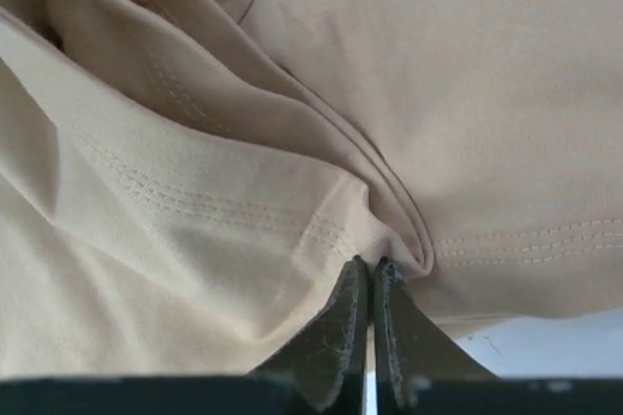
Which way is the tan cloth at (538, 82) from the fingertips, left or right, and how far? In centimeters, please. right: 4cm
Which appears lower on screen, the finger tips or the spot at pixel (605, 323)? the spot at pixel (605, 323)
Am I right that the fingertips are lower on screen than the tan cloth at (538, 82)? yes
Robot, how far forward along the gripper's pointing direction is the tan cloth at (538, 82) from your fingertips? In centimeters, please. 3cm
